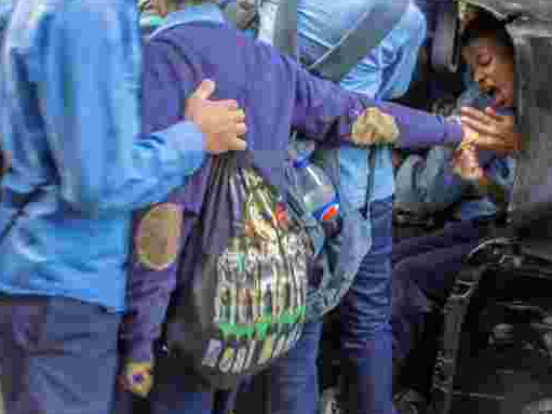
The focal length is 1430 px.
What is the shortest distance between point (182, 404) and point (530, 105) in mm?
1283

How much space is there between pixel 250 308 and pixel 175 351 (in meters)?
0.19

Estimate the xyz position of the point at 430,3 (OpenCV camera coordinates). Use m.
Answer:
(0.53, -0.69, 4.88)

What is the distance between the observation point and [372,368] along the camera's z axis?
13.7ft

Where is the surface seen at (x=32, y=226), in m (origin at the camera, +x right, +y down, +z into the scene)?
(-0.51, 0.04, 2.98)

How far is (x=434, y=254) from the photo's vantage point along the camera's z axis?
4584 millimetres

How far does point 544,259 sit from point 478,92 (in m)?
0.95

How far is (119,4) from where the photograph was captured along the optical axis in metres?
2.91

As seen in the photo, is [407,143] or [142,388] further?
[407,143]

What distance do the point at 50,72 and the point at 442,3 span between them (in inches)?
91.1

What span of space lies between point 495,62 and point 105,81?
6.21 feet

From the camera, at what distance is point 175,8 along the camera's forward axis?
3.37 metres

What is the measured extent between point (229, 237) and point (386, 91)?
1.23 metres

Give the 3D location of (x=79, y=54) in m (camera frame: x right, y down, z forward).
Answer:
(-0.39, -0.30, 2.82)

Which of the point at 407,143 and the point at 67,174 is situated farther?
the point at 407,143

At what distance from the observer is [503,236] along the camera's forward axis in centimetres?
437

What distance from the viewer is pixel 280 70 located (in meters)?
3.46

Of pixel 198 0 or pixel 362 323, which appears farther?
pixel 362 323

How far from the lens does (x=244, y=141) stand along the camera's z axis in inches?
130

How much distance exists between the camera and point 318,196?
3928 mm

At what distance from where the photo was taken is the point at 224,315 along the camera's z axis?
3174mm
